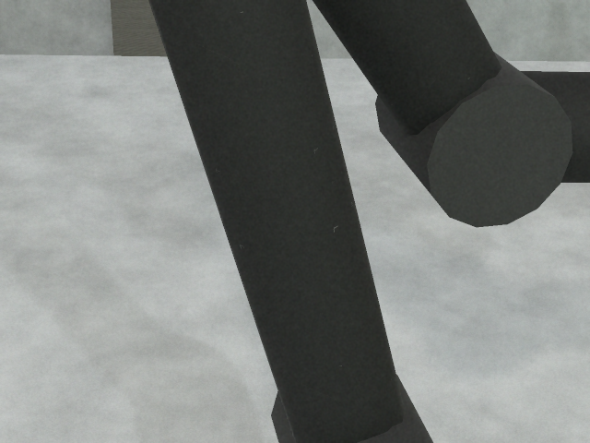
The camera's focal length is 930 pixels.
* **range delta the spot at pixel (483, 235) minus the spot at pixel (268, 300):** 43.0 centimeters.
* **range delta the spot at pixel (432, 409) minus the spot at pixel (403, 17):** 25.2 centimeters.
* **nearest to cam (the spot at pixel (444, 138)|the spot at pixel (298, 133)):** The spot at pixel (298, 133).
